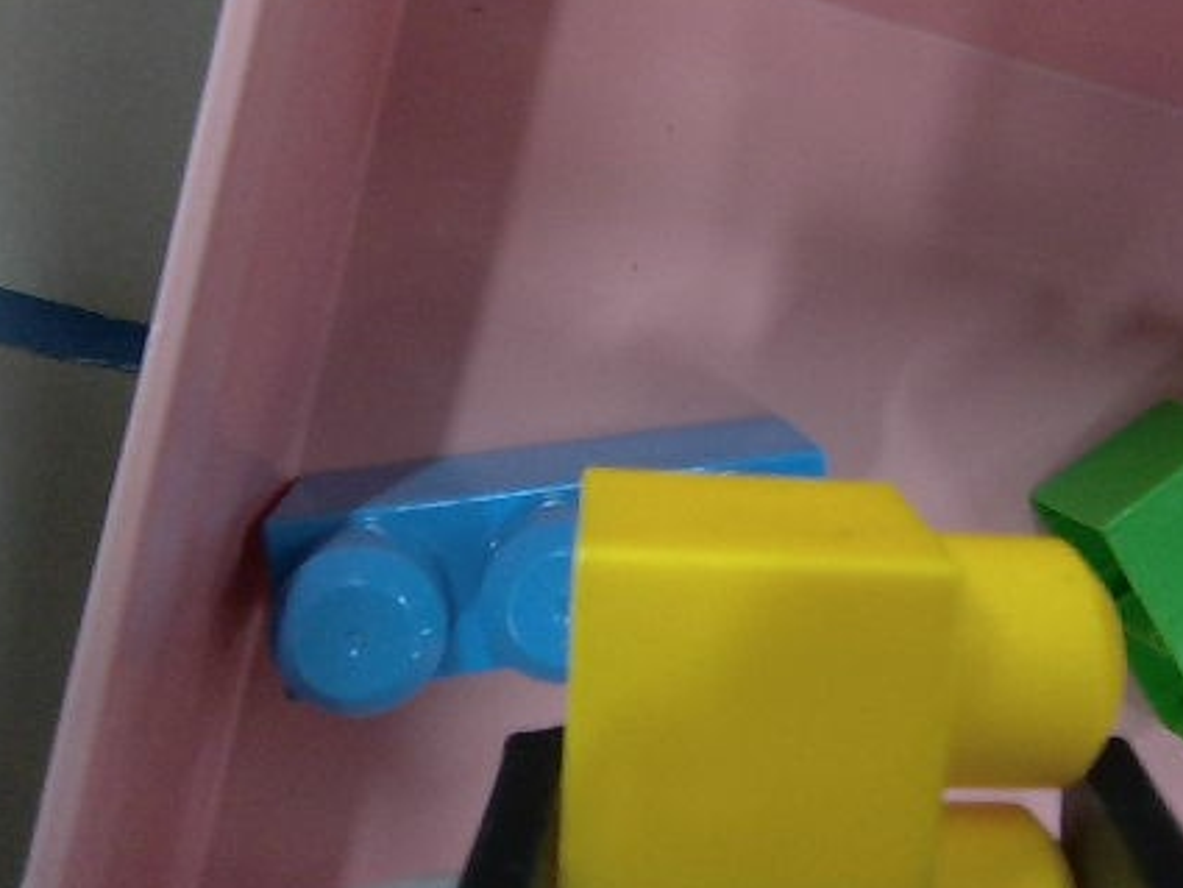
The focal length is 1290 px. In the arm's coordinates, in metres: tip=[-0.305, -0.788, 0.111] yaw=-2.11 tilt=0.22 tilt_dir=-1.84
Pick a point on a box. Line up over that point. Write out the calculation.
Box: pixel (711, 54)
Spot straight below the gripper: (834, 788)
Offset right in the image ≈ 0.005 m, after correcting for the viewing angle (in raw pixels, the point is left of the landing spot)
Offset up in the image ≈ 0.106 m
Image right, in the arm's axes = (cos(yaw), sin(yaw)) = (cos(-2.11), sin(-2.11)) = (-0.513, -0.858)
Image up, in the arm's axes = (-sin(yaw), cos(yaw)) = (0.858, -0.513)
Move = offset right × image right + offset up × image up = 0.005 × (-0.513, -0.858) + 0.106 × (0.858, -0.513) = (0.088, -0.059) m
Target = tip + move = (-0.305, -0.788) + (0.088, -0.059) = (-0.217, -0.847) m
Distance to move = √(0.088² + (-0.059)²) = 0.106 m
Lined up before the move (within 0.02 m)? 0.106 ≥ 0.02, so no
